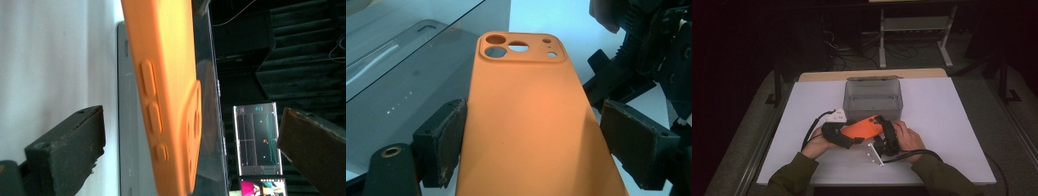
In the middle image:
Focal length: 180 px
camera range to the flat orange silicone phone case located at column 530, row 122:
91 mm
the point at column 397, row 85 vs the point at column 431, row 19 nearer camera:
The point at column 397, row 85
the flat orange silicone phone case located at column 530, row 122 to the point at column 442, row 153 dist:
43 mm
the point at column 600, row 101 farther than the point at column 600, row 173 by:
88 mm
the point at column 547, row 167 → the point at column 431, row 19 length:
324 mm
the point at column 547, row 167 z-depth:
77 mm
